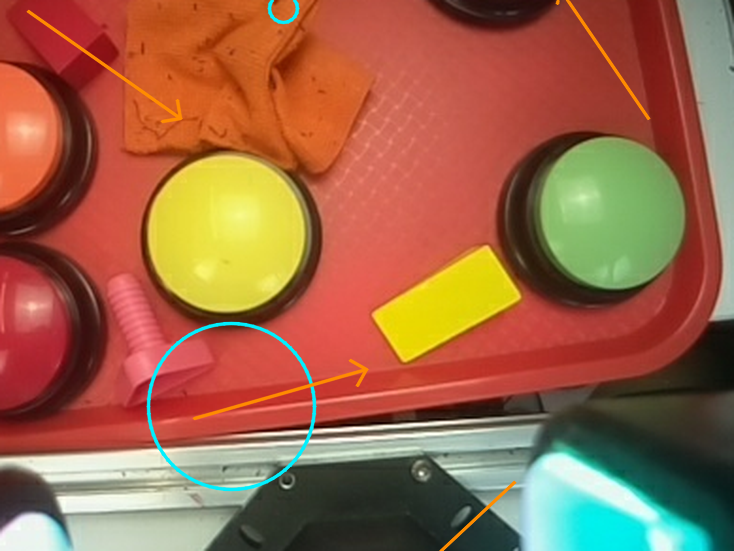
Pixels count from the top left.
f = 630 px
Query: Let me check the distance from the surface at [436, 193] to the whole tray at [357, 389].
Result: The vector from the surface at [436, 193] to the whole tray at [357, 389] has a length of 10.5cm.
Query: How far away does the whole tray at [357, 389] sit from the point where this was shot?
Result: In this image, the depth of the whole tray at [357, 389] is roughly 30.1cm.
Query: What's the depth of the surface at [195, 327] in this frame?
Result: The surface at [195, 327] appears at a camera distance of 29.8cm.
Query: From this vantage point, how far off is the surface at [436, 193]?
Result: From the lens, the surface at [436, 193] is about 31.7cm away.
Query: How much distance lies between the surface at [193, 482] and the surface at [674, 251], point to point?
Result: Going straight from the surface at [193, 482] to the surface at [674, 251] covers 25.4cm.
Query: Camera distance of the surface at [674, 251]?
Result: Relative to the camera, the surface at [674, 251] sits at a depth of 29.6cm.
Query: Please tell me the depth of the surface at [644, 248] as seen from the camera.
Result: The surface at [644, 248] appears at a camera distance of 29.3cm.
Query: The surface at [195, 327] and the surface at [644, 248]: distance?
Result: The real-world distance between the surface at [195, 327] and the surface at [644, 248] is approximately 21.4cm.
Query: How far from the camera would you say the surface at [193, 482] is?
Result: Looking through the camera, the surface at [193, 482] is about 29.9cm away.
